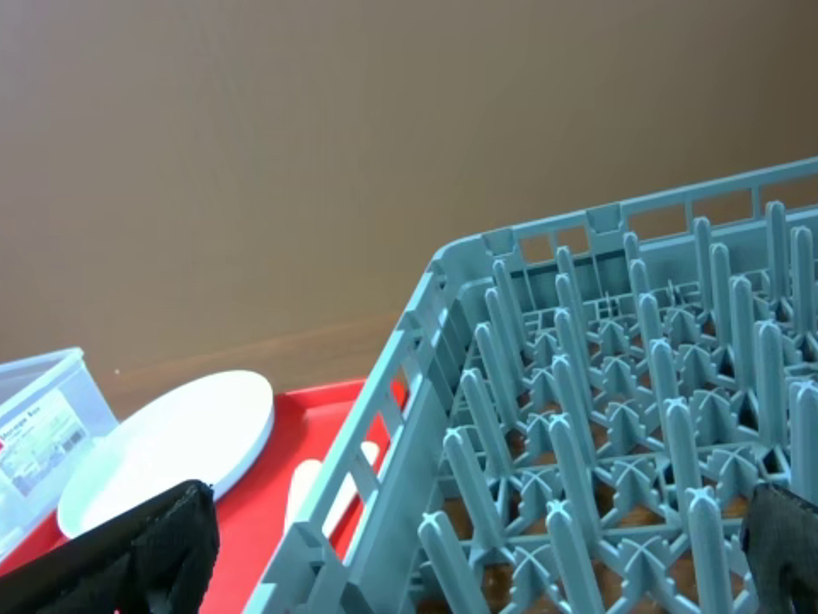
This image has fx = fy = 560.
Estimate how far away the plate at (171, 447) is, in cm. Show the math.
Physical size ≈ 18.2 cm
Opposite edges: (71, 475), (274, 420)
Size in the image = √((274 - 71)² + (475 - 420)²) = 210 px
Distance = focal length · physical size / size in the image = 560 · 18.2 / 210 = 48.5 cm
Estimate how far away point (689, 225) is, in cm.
47.1
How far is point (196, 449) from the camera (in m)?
0.478
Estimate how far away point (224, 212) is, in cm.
62.8
